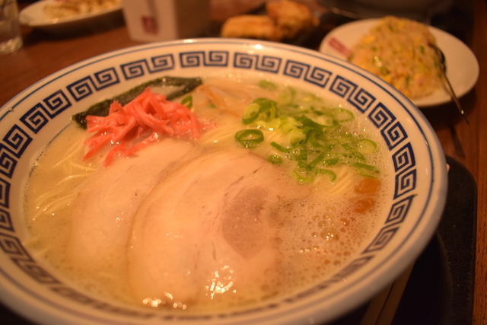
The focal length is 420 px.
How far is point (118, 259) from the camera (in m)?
0.21
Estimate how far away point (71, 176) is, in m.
0.25
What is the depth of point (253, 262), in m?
0.20
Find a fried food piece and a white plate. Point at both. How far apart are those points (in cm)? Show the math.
Fried food piece: pixel (251, 27), depth ~ 41.9 cm
White plate: pixel (444, 40), depth ~ 41.1 cm
Gap across the image ~ 18.8 cm
Depth gap = 41.9 - 41.1 = 0.8 cm
Total distance = sqrt(gap across the image**2 + depth gap**2) = sqrt(18.8**2 + 0.8**2) = 18.8 cm
